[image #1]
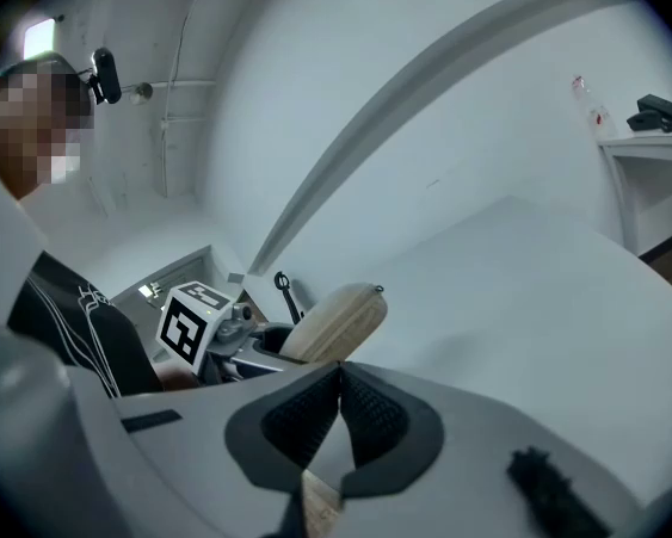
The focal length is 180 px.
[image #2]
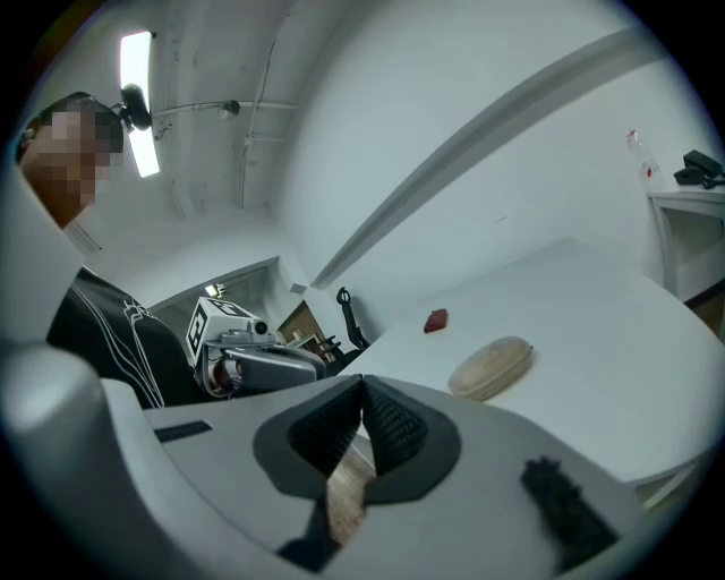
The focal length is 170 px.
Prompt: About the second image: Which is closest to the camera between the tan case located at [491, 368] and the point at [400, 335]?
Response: The tan case located at [491, 368]

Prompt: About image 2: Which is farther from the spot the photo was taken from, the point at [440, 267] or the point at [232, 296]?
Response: The point at [232, 296]

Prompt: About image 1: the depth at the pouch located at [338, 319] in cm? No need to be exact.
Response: About 17 cm

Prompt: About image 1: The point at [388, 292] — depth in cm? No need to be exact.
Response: About 62 cm

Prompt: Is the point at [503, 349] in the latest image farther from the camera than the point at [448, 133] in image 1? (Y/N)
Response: N

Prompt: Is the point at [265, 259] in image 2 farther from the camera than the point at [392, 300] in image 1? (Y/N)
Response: Y

